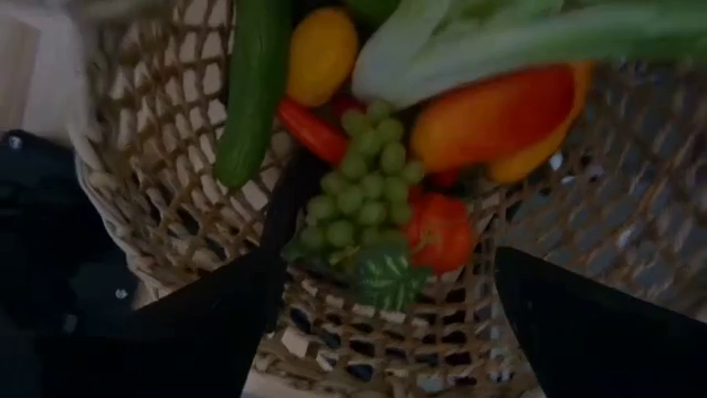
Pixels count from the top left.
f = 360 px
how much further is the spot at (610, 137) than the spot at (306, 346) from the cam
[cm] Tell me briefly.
5.2 cm farther.
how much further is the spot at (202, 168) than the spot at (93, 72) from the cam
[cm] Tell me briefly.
12.3 cm farther.
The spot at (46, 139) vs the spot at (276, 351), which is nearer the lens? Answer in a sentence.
It's the spot at (276, 351).
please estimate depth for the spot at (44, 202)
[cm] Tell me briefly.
Maybe 27.7 cm.
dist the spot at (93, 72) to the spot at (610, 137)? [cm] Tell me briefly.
Looks like 31.7 cm.
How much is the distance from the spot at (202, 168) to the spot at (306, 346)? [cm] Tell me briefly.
Around 13.8 cm.
